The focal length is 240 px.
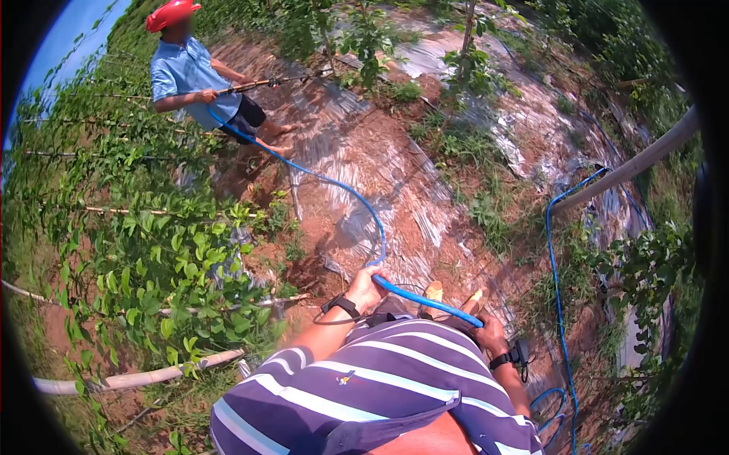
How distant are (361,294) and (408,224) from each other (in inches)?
36.97

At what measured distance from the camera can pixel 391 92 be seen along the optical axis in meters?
1.71

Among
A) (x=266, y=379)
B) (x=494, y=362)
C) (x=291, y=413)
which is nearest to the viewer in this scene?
(x=291, y=413)

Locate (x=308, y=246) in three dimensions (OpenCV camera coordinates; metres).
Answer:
(-0.309, 0.178, 1.525)

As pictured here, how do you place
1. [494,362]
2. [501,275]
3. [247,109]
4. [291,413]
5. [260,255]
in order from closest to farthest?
[291,413]
[494,362]
[501,275]
[247,109]
[260,255]

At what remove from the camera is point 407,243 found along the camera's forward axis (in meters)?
1.38

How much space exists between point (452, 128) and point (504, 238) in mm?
850

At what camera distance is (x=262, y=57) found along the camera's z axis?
95.11 inches

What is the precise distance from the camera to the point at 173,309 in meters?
0.74

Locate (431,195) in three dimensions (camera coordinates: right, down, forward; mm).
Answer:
(489, -152, 1438)

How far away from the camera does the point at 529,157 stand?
1.35 meters

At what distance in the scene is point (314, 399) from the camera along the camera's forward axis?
181 mm

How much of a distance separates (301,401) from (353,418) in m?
0.06

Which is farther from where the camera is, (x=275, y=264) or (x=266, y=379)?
(x=275, y=264)

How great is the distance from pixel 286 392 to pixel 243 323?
98.4 cm

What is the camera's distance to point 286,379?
0.22 m

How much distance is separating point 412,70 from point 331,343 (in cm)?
214.0

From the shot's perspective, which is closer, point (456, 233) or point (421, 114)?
point (456, 233)

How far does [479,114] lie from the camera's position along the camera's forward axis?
1464mm

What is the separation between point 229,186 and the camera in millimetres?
1773

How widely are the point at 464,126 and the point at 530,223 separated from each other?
2.809 feet

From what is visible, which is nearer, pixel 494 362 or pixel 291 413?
pixel 291 413

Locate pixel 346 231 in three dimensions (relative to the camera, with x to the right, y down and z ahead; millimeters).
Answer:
(-52, 76, 1477)
